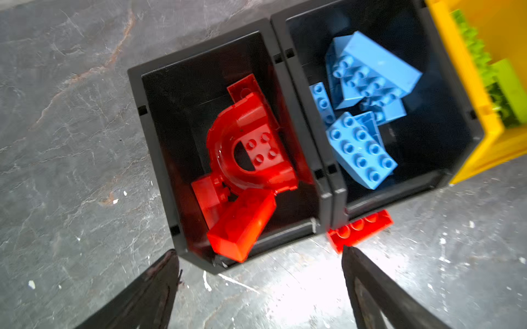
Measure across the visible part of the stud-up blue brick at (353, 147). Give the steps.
Physical size ≈ 6.4 cm
Edges: (331, 124), (383, 179)
Apparent size = sqrt((383 - 331)^2 + (179 - 124)^2) = 76 px
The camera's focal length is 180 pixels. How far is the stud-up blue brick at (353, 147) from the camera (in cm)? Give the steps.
Distance from the camera = focal length * physical size / apparent size = 180 * 6.4 / 76 = 15.2 cm
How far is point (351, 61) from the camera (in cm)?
15.9
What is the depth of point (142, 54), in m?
0.232
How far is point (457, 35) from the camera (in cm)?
14.2
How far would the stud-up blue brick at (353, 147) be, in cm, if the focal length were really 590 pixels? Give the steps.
Distance from the camera = focal length * physical size / apparent size = 590 * 6.4 / 76 = 49.7 cm
